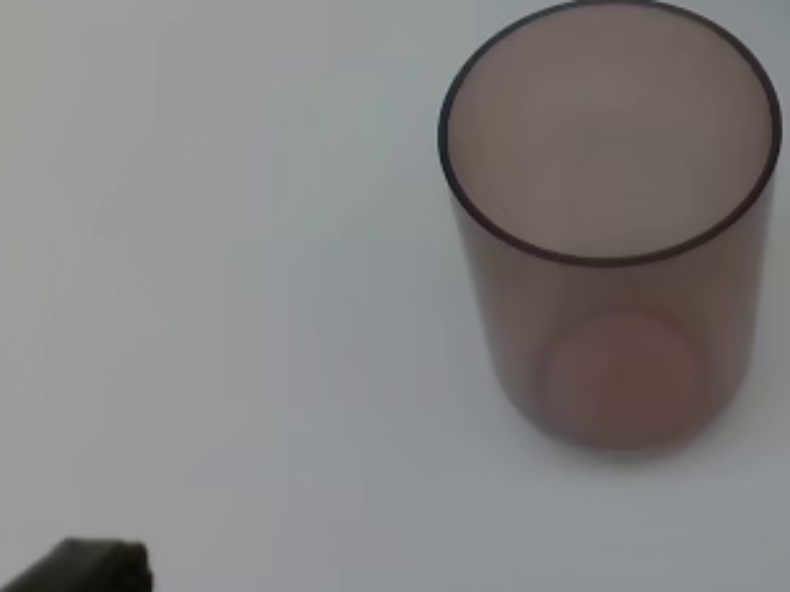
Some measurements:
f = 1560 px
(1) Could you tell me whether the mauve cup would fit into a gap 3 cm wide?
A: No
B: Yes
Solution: A
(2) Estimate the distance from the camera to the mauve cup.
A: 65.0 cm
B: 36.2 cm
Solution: B
